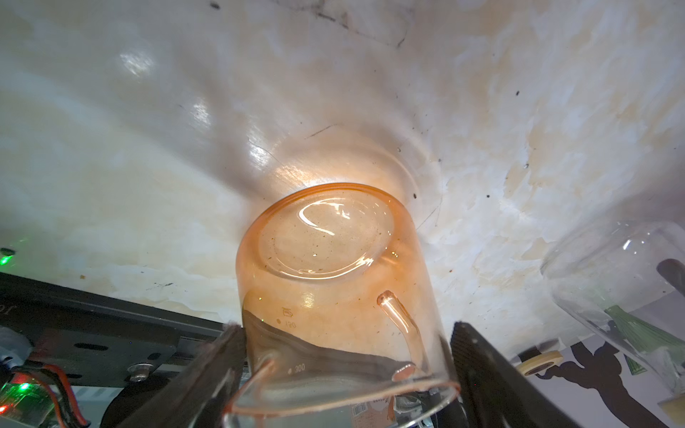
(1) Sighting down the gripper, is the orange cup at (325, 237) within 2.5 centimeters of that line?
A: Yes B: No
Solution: A
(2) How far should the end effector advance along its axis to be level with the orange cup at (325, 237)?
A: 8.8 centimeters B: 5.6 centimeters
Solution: B
